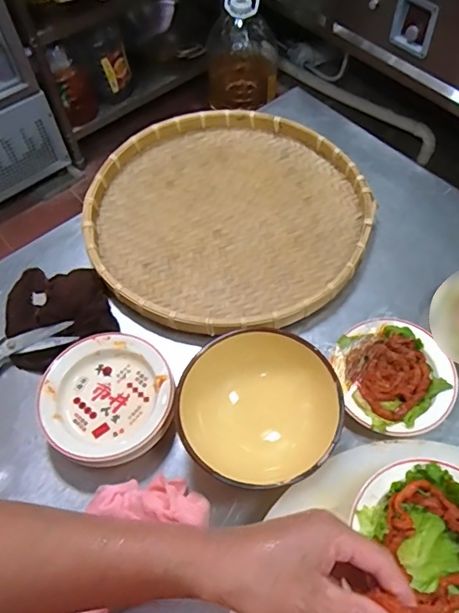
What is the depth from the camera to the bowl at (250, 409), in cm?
57.9
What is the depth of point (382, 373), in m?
0.623
